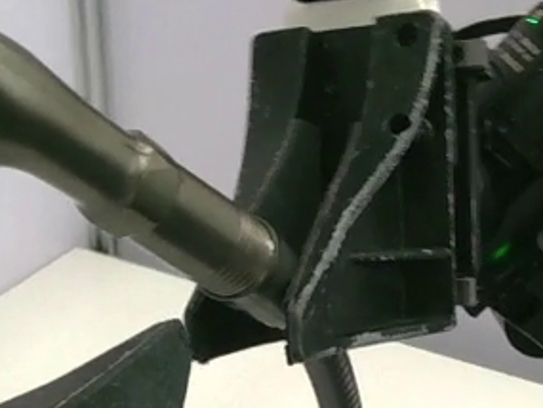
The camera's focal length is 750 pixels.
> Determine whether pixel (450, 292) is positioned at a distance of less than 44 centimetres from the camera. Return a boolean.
True
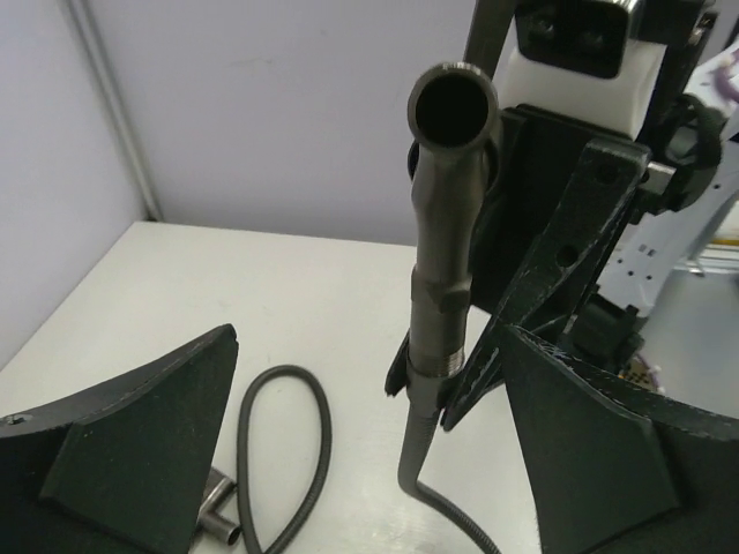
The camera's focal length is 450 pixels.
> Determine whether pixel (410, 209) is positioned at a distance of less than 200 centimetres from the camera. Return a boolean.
True
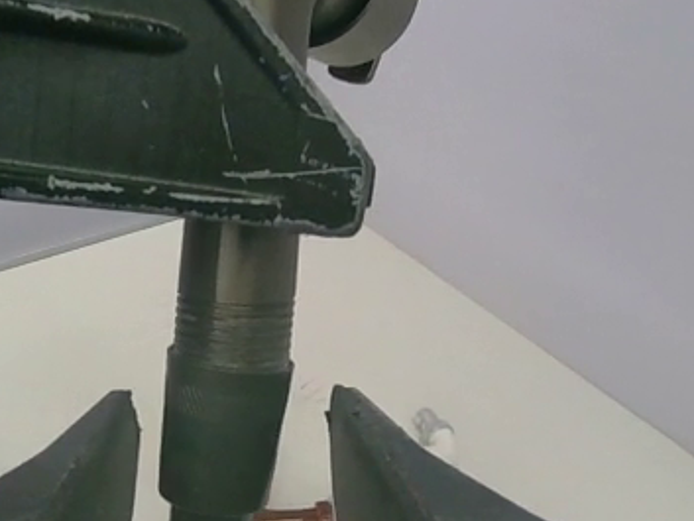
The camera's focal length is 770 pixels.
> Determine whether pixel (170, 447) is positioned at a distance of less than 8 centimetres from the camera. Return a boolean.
False
